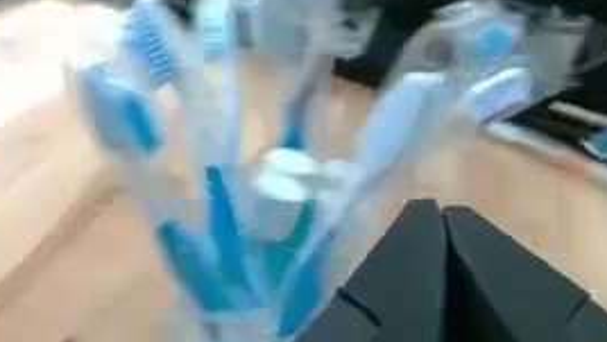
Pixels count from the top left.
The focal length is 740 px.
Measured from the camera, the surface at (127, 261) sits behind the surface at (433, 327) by 286 millimeters.
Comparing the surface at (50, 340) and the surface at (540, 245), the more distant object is the surface at (540, 245).
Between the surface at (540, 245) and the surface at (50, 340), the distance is 266 millimeters.
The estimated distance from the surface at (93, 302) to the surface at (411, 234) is 261 millimeters.
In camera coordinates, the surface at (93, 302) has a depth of 329 millimeters.
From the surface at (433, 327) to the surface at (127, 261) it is 302 millimeters.
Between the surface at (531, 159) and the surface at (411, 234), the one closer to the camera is the surface at (411, 234).
